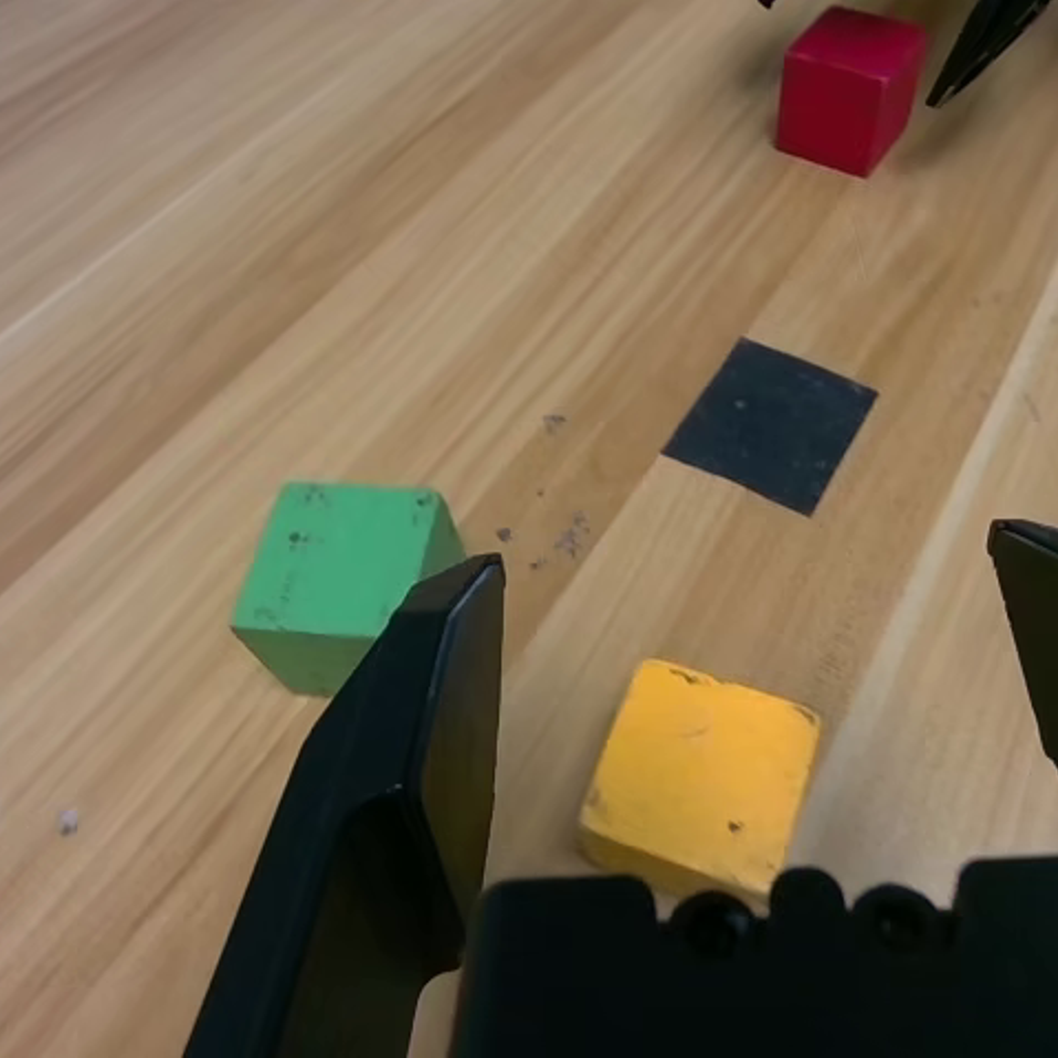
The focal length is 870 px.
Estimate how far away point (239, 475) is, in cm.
26.1
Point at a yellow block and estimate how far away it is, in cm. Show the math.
Pixel: (699, 771)
Endpoints: (601, 750), (797, 811)
Apparent span = sqrt((797 - 601)^2 + (811 - 750)^2) = 205 px
True span: about 3.9 cm
Depth = focal length * true span / apparent span = 870 * 3.9 / 205 = 16.6 cm
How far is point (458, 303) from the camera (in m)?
0.302
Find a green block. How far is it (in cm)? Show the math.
Pixel: (345, 577)
Endpoints: (250, 650), (408, 486)
Apparent span = sqrt((408 - 250)^2 + (650 - 486)^2) = 228 px
True span: about 5.2 cm
Depth = focal length * true span / apparent span = 870 * 5.2 / 228 = 19.8 cm
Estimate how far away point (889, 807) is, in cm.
20.1
